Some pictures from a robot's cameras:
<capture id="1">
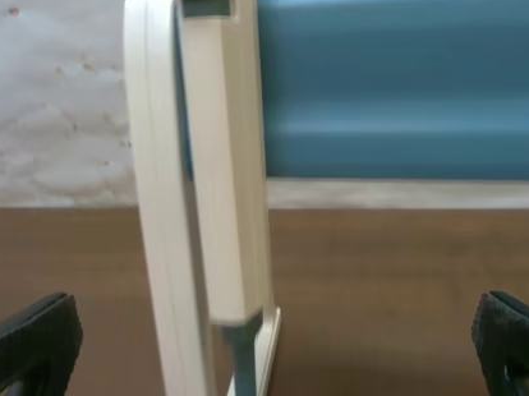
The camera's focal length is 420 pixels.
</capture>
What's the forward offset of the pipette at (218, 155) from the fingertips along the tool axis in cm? 6.3
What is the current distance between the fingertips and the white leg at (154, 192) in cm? 9.6
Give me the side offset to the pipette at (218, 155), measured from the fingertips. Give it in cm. 2.3 left
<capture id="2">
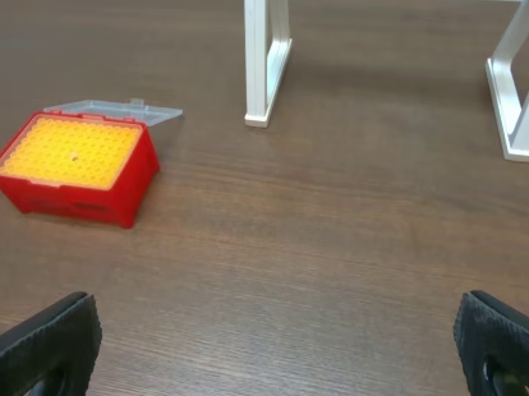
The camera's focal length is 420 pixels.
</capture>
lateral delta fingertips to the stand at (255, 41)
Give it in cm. 2.7 left
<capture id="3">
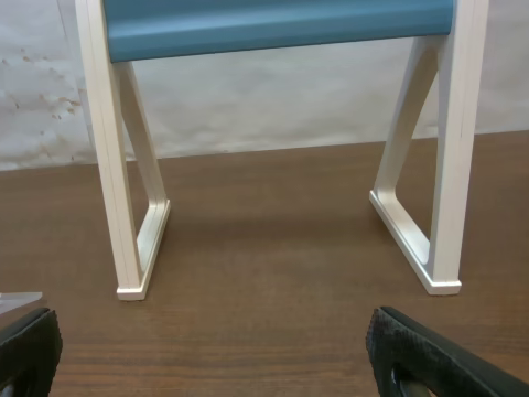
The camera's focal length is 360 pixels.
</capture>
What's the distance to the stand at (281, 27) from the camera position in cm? 27.0
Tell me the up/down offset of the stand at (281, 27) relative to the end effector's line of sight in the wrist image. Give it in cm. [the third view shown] 6.1 up
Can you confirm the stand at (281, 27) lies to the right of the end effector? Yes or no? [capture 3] yes
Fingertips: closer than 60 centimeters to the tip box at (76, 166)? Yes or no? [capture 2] yes
